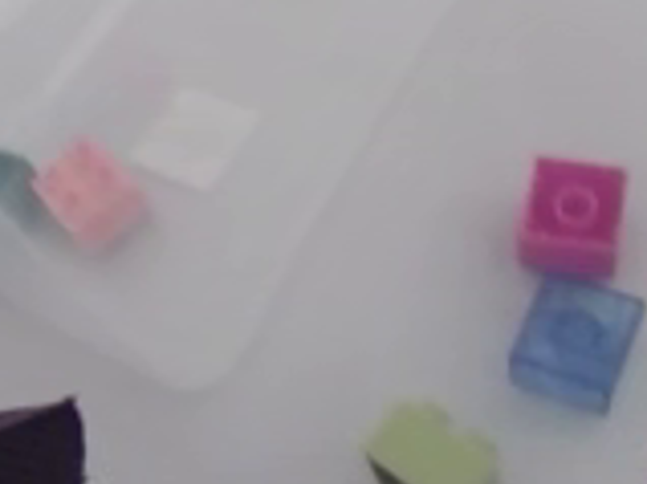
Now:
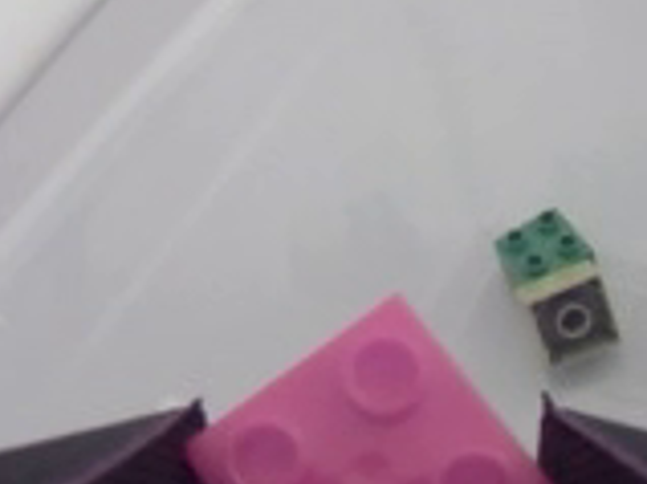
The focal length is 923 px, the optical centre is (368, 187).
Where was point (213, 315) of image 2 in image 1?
out of view
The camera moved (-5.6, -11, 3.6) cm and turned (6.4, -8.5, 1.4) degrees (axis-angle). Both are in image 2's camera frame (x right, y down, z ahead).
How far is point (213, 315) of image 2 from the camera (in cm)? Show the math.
Same point in image 1: out of view, so can't triangulate
Depth ≈ 30.3 cm
